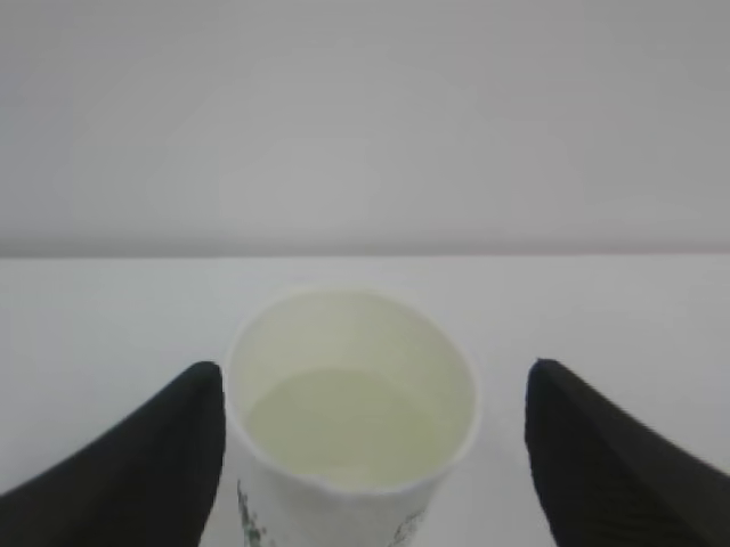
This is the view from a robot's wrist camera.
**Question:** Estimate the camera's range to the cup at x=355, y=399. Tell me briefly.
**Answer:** 0.202 m, roughly.

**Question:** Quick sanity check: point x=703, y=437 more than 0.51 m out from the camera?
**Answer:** No

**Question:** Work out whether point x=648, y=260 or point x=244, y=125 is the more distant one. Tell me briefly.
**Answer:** Looks like point x=648, y=260.

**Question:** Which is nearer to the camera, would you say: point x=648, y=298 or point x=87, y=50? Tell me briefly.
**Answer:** Should be point x=87, y=50.

